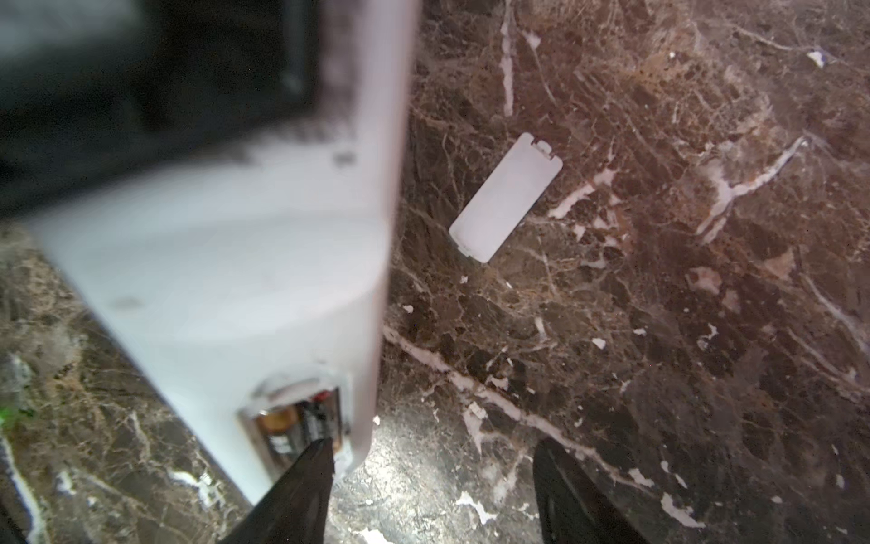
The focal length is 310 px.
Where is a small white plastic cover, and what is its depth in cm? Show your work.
Location: (512, 189)
Edges: (462, 252), (547, 144)
Apparent size = sqrt((547 - 462)^2 + (252 - 144)^2) = 137 px
Real size ≈ 6.3 cm
Distance from the camera = focal length * real size / apparent size = 310 * 6.3 / 137 = 14.3 cm
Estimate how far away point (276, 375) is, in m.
0.067
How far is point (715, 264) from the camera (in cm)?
14.9
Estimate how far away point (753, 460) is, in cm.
14.1
